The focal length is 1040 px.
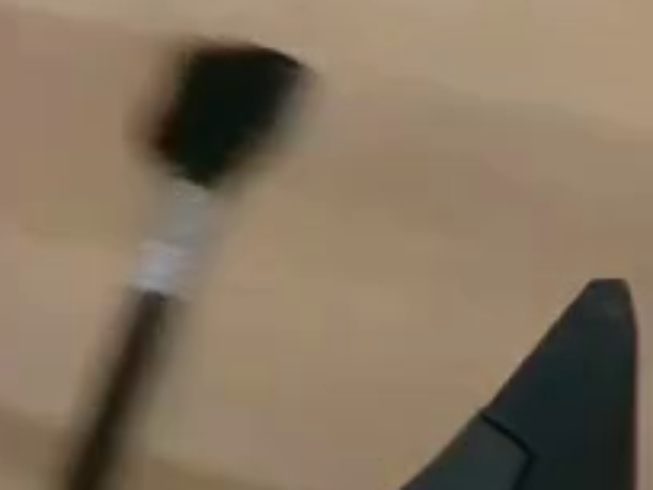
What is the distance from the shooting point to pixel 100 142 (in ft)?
0.687

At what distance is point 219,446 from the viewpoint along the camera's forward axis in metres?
0.184

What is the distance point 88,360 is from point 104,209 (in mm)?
28

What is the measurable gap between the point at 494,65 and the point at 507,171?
2.1 cm

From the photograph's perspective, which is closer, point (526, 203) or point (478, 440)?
point (478, 440)

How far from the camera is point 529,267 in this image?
6.95 inches

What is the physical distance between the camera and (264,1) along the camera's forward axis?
20.8cm

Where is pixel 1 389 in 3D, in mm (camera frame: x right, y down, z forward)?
(-54, 24, 200)

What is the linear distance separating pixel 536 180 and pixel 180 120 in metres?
0.069

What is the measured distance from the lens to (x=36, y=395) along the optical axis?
7.77 inches

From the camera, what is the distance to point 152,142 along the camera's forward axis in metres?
0.206

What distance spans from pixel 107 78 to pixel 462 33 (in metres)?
0.069

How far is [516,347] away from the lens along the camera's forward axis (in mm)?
173

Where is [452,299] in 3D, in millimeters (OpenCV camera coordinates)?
(22, 9, 179)

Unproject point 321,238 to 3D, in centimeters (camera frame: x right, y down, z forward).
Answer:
(0.0, -0.1, 19.0)

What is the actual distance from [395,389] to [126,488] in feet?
0.154

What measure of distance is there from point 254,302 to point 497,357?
4.4 centimetres

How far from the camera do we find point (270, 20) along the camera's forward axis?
0.207m

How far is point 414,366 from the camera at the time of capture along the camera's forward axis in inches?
7.00
